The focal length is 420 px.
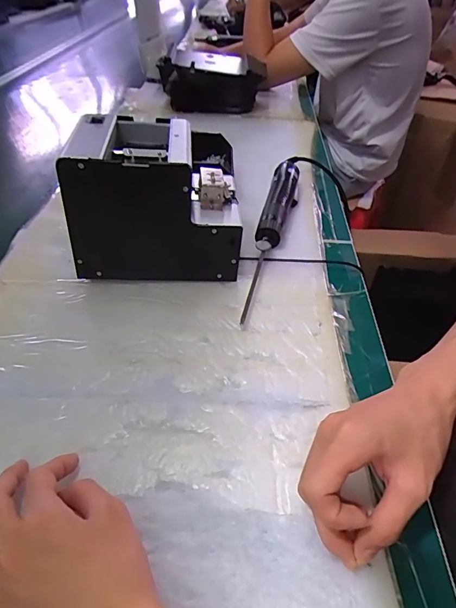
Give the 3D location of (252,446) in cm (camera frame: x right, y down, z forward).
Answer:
(1.9, 11.4, 33.5)

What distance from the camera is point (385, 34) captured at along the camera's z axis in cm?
96.4

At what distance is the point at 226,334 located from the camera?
424 mm

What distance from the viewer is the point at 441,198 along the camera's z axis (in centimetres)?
193.6

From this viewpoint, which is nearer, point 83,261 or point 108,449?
point 108,449

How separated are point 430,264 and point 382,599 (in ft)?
3.482

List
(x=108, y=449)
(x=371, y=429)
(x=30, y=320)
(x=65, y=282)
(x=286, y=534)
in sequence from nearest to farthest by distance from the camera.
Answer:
(x=371, y=429)
(x=286, y=534)
(x=108, y=449)
(x=30, y=320)
(x=65, y=282)

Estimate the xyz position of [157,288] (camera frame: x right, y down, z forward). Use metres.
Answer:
(-0.080, -0.018, 0.476)

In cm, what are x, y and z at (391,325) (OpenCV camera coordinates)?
(45.9, 6.0, 117.5)

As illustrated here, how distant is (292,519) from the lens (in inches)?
11.51

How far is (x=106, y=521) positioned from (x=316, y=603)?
13.7 centimetres

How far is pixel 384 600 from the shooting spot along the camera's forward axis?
0.257m

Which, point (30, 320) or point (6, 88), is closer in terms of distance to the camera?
point (30, 320)

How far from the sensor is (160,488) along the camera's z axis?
305 millimetres

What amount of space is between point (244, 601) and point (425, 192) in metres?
1.931

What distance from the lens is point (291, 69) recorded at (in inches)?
40.77

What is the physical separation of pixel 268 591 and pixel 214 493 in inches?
2.74

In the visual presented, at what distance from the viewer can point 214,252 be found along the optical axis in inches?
18.23

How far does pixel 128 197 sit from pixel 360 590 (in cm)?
36.9

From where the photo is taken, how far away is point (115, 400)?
0.361 metres

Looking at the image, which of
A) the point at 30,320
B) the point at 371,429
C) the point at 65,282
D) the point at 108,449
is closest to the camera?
the point at 371,429

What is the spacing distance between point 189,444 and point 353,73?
1.027 meters

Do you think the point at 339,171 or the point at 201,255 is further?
the point at 339,171
